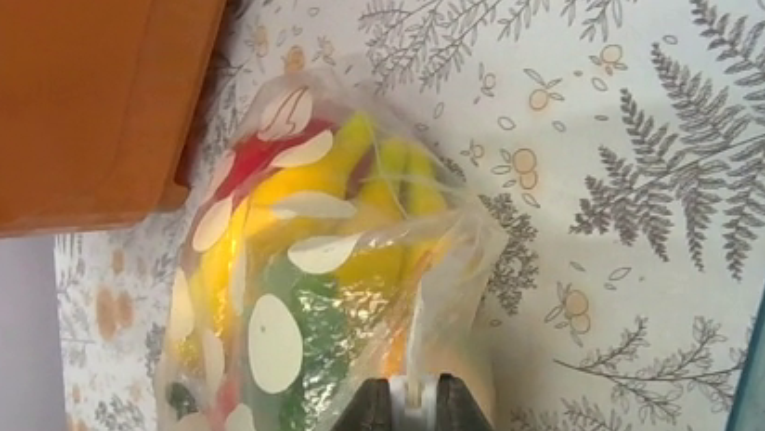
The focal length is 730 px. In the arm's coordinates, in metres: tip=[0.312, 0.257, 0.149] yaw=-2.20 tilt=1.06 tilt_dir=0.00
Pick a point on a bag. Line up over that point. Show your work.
Bag: pixel (337, 261)
Going straight down, the gripper lands at: (710, 334)
Error right in the image ≈ -0.073 m
Error up in the image ≈ 0.024 m
Image right, in the arm's axes = (cos(yaw), sin(yaw)) = (cos(-2.20), sin(-2.20)) = (-0.589, -0.808)
Image up, in the arm's axes = (-sin(yaw), cos(yaw)) = (0.808, -0.589)
Move = error right * image right + error up * image up = -0.073 * (-0.589, -0.808) + 0.024 * (0.808, -0.589) = (0.062, 0.045) m
New position = tip + move = (0.312, 0.257) + (0.062, 0.045) = (0.374, 0.302) m
Length of the move = sqrt(0.062^2 + 0.045^2) = 0.077 m
Lined up before the move (within 0.02 m)? 0.077 >= 0.02, so no
